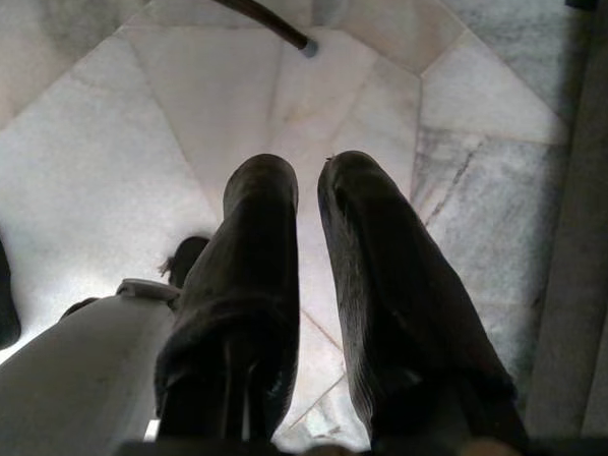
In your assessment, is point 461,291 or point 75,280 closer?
point 461,291

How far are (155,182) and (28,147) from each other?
0.183 meters

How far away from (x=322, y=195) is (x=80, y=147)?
1.975 feet

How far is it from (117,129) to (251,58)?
22.4 cm

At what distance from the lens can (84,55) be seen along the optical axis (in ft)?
1.911

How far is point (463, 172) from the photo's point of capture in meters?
0.668

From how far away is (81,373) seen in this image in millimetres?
174

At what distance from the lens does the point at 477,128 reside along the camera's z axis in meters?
0.662

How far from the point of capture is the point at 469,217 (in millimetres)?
676

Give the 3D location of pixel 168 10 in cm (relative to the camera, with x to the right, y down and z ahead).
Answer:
(-19.8, -31.7, 59.0)

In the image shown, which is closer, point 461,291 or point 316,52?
point 461,291

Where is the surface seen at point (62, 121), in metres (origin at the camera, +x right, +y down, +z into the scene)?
(-0.350, -0.154, 0.585)

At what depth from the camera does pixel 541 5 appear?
0.653 m

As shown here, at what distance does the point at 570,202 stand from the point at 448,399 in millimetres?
715

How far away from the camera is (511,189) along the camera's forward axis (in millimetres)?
676

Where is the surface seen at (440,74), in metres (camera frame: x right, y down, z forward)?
(0.216, -0.242, 0.647)

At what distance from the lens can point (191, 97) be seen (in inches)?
23.77

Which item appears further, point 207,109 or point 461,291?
point 207,109

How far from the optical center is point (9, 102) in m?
0.575

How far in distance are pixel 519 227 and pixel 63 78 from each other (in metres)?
0.742

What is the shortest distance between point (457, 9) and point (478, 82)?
0.118 metres
